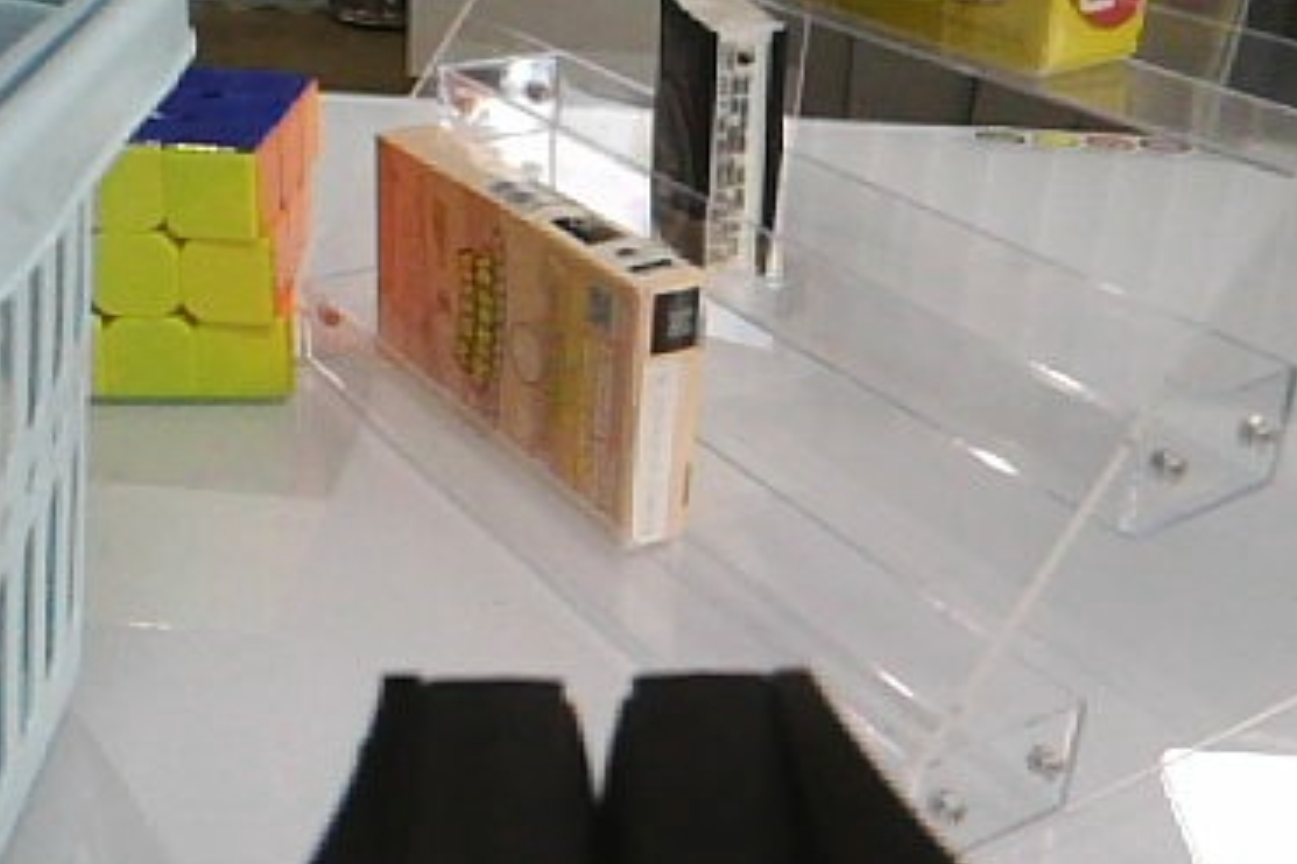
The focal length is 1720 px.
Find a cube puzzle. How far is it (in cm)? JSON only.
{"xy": [208, 194], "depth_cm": 54.0}
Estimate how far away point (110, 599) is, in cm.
47.0
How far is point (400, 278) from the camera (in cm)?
57.7
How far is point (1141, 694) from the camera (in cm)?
45.0
